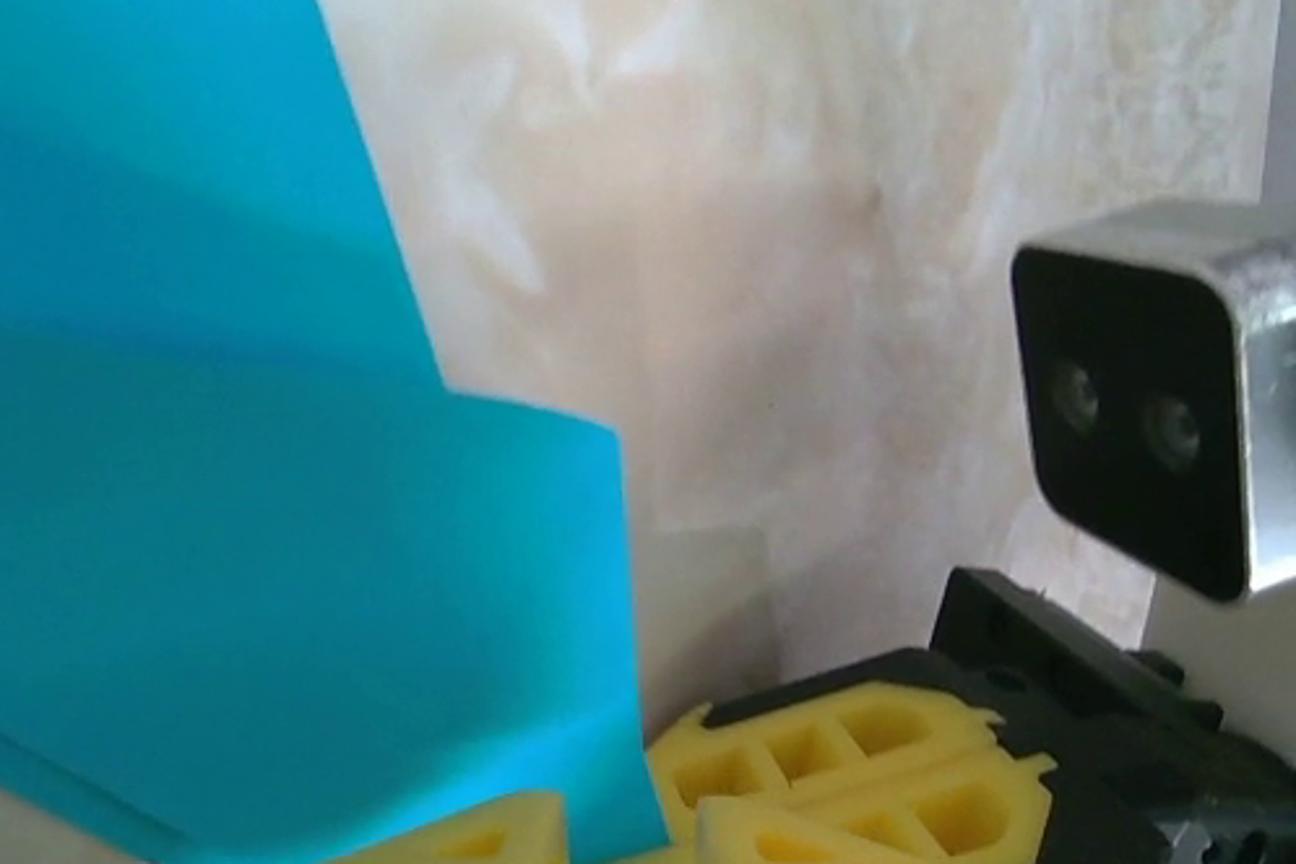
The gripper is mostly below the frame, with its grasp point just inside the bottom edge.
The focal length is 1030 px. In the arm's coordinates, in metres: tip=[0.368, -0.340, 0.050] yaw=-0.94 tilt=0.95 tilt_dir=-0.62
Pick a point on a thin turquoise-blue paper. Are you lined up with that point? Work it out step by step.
Thin turquoise-blue paper: pixel (258, 602)
Going straight down, the gripper lands at: (411, 749)
Gap right in the image ≈ -0.017 m
Gap up in the image ≈ 0.021 m
Image right, in the arm's axes = (cos(yaw), sin(yaw)) = (cos(-0.94), sin(-0.94)) = (0.590, -0.808)
Image up, in the arm's axes = (-sin(yaw), cos(yaw)) = (0.808, 0.590)
Move = gap right × image right + gap up × image up = -0.017 × (0.590, -0.808) + 0.021 × (0.808, 0.590) = (0.007, 0.026) m
Goal = tip + move = (0.368, -0.340) + (0.007, 0.026) = (0.375, -0.314) m
Length of the move = √(0.007² + 0.026²) = 0.027 m
Lined up (within 0.02 m)? 0.027 ≥ 0.02, so no
